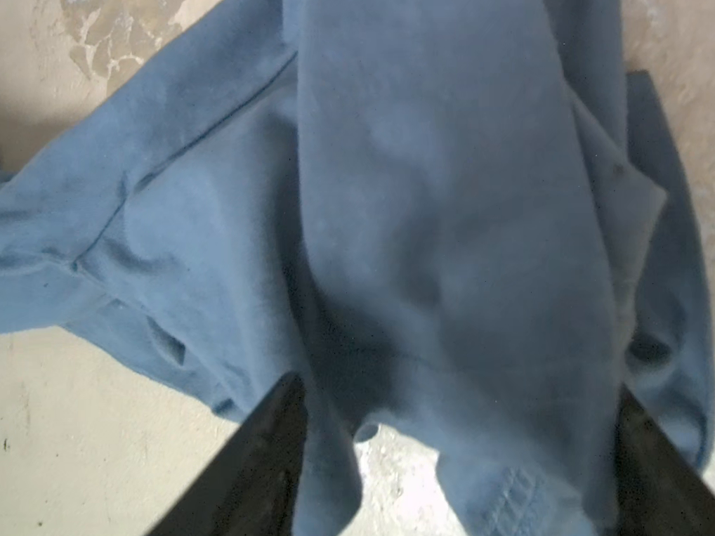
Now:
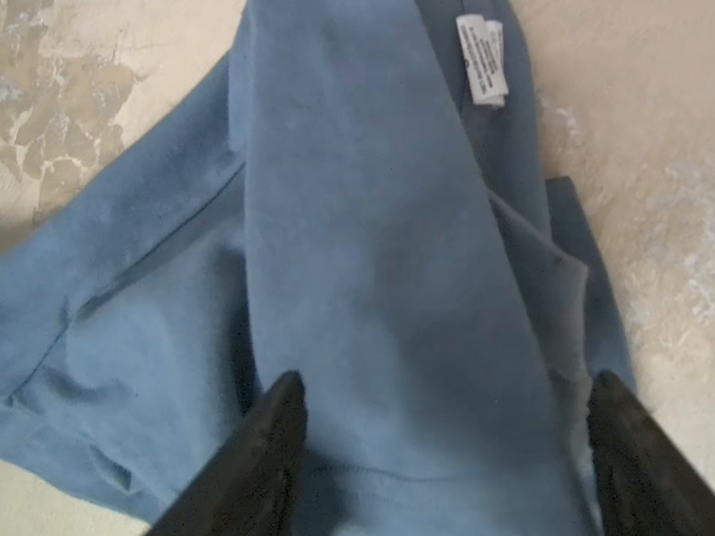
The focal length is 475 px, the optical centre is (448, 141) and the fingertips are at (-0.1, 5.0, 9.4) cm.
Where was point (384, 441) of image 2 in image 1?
[425, 328]
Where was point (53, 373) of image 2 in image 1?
[113, 243]
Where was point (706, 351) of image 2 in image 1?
out of view
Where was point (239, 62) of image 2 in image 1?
out of view
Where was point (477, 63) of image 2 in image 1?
out of view
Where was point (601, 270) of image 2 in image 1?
[678, 177]
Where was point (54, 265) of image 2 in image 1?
[114, 139]
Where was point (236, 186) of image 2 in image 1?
[288, 71]
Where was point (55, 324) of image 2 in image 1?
[115, 197]
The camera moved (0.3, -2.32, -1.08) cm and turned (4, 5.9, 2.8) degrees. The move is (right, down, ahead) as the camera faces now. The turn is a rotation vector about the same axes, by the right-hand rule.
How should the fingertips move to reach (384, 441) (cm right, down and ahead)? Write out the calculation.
Match in image 1: (425, 328)
Lens distortion: small, but non-square pixels can throw off triangulation
Estimated depth: about 11.3 cm
Right of the camera: about -1.5 cm
Down from the camera: about 6.7 cm
Offset = (right, down, depth) - fingertips = (-1.5, 6.7, 11.3) - (-0.1, 5.0, 9.4) = (-1.4, 1.7, 1.9) cm
Between the fingers? no
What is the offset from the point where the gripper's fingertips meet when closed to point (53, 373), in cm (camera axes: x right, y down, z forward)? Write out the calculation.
Match in image 1: (113, 243)
Lens distortion: small, but non-square pixels can throw off triangulation
Estimated depth: about 16.5 cm
Right of the camera: about -13.8 cm
Down from the camera: about 7.6 cm
Offset = (right, down, depth) - fingertips = (-13.8, 7.6, 16.5) - (-0.1, 5.0, 9.4) = (-13.7, 2.6, 7.1) cm
Between the fingers? no
